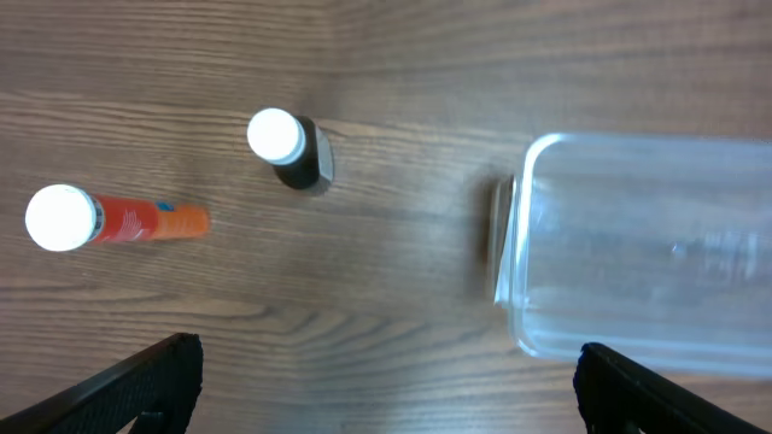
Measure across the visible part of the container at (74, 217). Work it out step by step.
Real size ≈ 10.1 cm
Opposite edges: (25, 221), (181, 205)
Size in pixels = √((181 − 25)² + (221 − 205)²) = 157 px
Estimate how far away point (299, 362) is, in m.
0.326
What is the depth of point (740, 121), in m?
0.319
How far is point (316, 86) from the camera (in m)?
0.331
